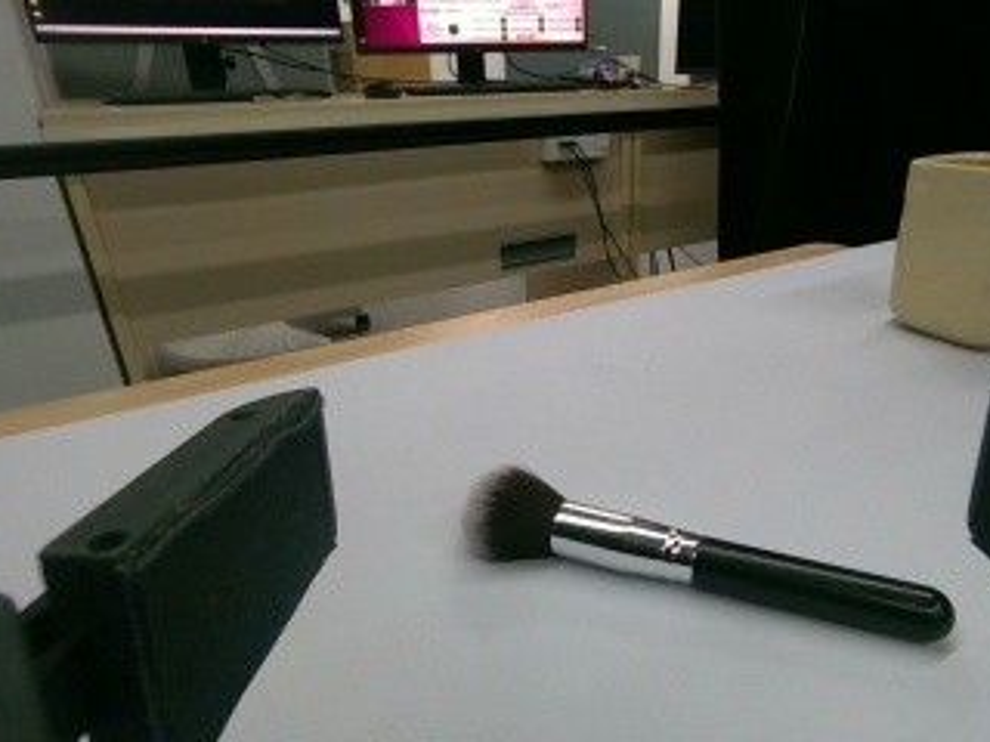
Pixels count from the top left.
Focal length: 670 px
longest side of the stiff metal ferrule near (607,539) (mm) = 49
